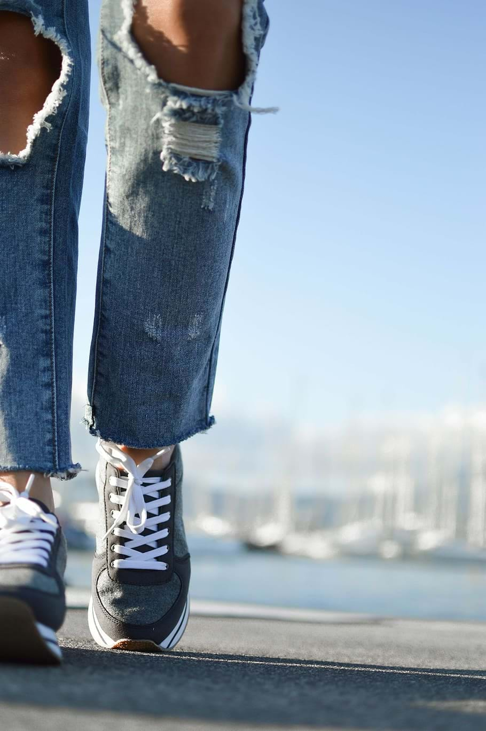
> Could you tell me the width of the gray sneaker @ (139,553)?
Around 9.4 centimetres
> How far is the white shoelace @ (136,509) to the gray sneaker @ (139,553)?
Around 4.5 centimetres
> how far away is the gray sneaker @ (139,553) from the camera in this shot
Around 109.7 centimetres
